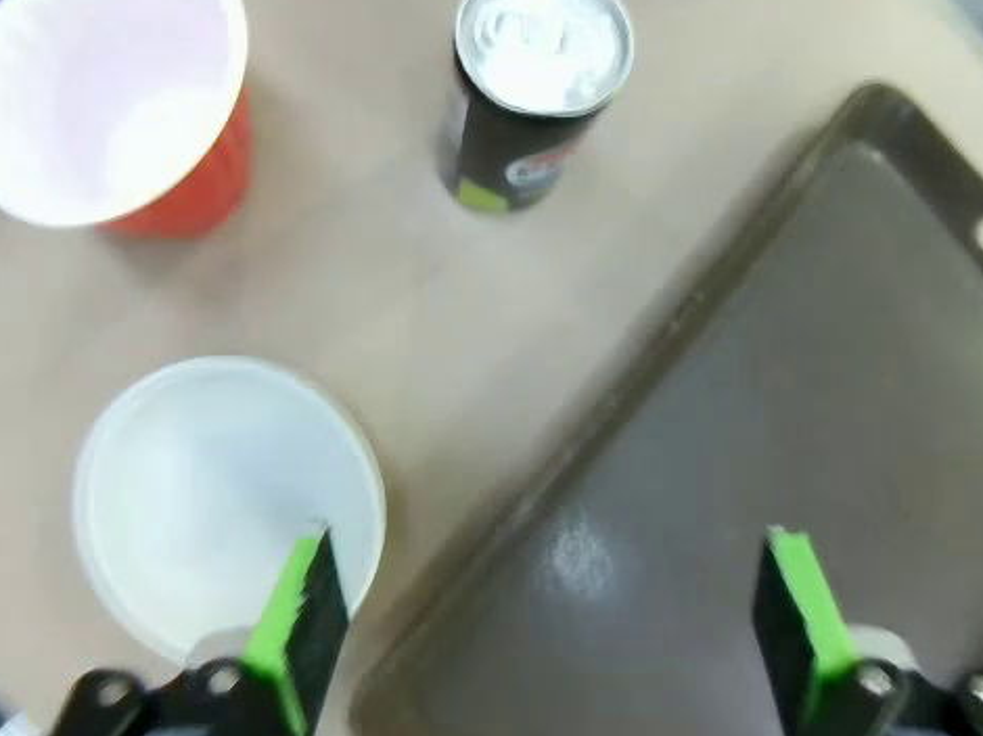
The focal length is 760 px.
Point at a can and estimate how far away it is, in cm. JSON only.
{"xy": [544, 44], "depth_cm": 20.3}
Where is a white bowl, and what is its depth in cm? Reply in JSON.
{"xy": [220, 458], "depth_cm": 28.9}
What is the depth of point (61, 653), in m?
0.27
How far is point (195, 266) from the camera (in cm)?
29.5
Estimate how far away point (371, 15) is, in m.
0.31
